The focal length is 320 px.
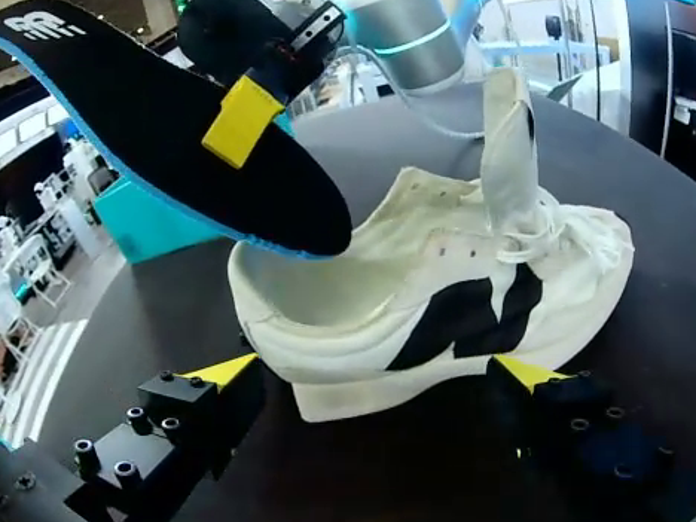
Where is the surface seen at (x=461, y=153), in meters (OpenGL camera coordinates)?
(0.176, 0.167, -0.448)

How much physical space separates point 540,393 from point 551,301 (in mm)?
113

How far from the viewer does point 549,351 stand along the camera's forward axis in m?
0.163

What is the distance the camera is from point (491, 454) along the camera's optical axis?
0.147 metres

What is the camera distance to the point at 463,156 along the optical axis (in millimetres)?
440

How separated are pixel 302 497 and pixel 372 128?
0.679 meters

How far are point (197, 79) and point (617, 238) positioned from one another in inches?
10.41

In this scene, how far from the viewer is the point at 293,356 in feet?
0.518

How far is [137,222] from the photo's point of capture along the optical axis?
42.9 cm

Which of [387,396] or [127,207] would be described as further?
[127,207]

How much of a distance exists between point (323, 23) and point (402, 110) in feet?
2.127

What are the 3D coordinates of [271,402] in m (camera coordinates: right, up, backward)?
(-0.060, -0.109, -0.220)

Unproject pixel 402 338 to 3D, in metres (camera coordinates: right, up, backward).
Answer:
(0.026, -0.038, -0.149)

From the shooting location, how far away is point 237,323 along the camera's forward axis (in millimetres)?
299

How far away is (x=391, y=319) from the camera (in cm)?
14.3

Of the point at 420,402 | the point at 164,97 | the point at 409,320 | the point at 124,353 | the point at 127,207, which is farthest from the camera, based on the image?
the point at 127,207

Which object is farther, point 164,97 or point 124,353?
point 124,353

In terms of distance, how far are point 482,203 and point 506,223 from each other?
0.113ft

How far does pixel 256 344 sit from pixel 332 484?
10.1 cm

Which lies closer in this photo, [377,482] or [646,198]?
[377,482]

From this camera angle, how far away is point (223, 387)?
81 mm

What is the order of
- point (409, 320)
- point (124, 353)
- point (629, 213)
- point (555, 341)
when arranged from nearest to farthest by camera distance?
point (409, 320) < point (555, 341) < point (629, 213) < point (124, 353)

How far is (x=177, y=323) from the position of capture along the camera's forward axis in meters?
0.325
